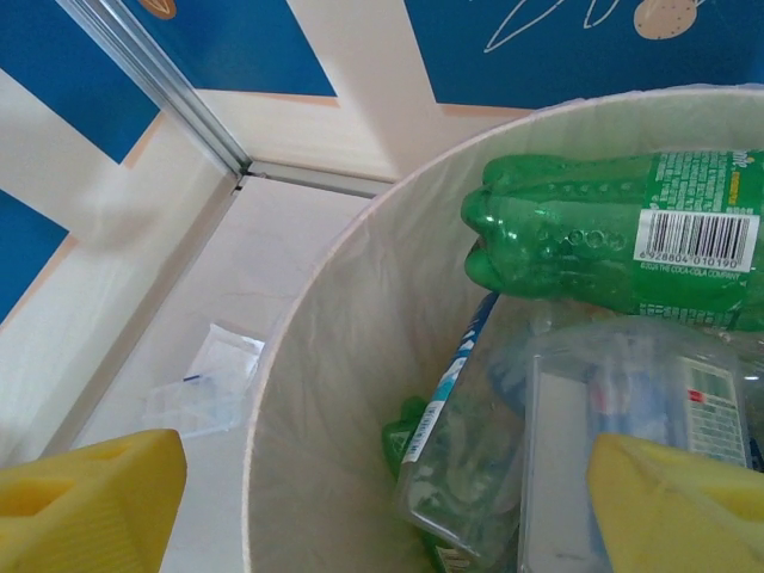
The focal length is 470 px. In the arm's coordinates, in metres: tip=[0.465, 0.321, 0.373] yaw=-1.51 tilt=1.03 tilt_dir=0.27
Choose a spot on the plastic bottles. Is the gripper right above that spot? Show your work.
Plastic bottles: at (609, 233)
Where the gripper would land: (473, 503)
Error right in the picture: about 0.062 m
Error up in the picture: about 0.078 m
Picture right, in the arm's axes = (cos(yaw), sin(yaw)) = (cos(-1.51), sin(-1.51)) = (0.061, -0.998)
Picture up, in the arm's axes = (-sin(yaw), cos(yaw)) = (0.998, 0.061)
Move = error right * picture right + error up * picture up = 0.062 * (0.061, -0.998) + 0.078 * (0.998, 0.061) = (0.082, -0.057) m
Target = tip + move = (0.465, 0.321) + (0.082, -0.057) = (0.547, 0.264) m
Distance to move = sqrt(0.082^2 + (-0.057)^2) = 0.100 m
Lined up (within 0.02 m)? 0.100 >= 0.02, so no
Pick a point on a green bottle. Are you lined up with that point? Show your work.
Green bottle: at (561, 233)
Where the gripper would land: (473, 503)
Error right in the picture: about 0.047 m
Error up in the picture: about 0.085 m
Picture right, in the arm's axes = (cos(yaw), sin(yaw)) = (cos(-1.51), sin(-1.51)) = (0.061, -0.998)
Picture up, in the arm's axes = (-sin(yaw), cos(yaw)) = (0.998, 0.061)
Move = error right * picture right + error up * picture up = 0.047 * (0.061, -0.998) + 0.085 * (0.998, 0.061) = (0.088, -0.042) m
Target = tip + move = (0.465, 0.321) + (0.088, -0.042) = (0.553, 0.279) m
Distance to move = sqrt(0.088^2 + (-0.042)^2) = 0.098 m
Lined up (within 0.02 m)? 0.098 >= 0.02, so no
